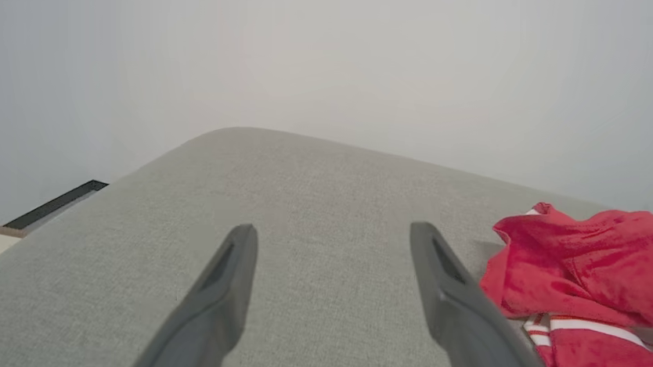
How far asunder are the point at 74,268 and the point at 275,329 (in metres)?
0.16

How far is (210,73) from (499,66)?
566mm

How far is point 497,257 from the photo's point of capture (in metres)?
0.29

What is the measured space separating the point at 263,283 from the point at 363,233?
109mm

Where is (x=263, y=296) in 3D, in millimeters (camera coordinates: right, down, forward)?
(-46, 82, 282)

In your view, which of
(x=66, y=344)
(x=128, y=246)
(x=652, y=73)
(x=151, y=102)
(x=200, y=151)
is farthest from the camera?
(x=151, y=102)

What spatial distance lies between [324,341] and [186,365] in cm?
20.4

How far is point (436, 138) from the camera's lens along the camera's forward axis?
752mm

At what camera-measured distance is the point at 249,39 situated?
74.6 cm

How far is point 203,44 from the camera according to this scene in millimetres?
773

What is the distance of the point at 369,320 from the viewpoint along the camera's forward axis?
27.5cm

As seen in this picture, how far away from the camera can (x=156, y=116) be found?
0.85m

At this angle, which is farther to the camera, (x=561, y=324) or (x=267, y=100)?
(x=267, y=100)

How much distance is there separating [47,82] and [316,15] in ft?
2.08

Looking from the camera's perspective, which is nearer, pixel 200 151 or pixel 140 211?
pixel 140 211

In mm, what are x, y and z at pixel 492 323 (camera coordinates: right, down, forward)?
(30, 25, 69)

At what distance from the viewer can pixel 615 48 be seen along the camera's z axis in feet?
2.01

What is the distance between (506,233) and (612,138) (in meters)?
0.53

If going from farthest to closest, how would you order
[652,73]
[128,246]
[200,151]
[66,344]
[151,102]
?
[151,102], [652,73], [200,151], [128,246], [66,344]

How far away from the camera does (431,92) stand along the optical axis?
0.72 m

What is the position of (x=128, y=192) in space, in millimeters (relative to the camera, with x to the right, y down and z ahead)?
(-199, 9, 390)

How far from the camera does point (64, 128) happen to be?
35.72 inches

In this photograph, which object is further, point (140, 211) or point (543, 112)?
point (543, 112)
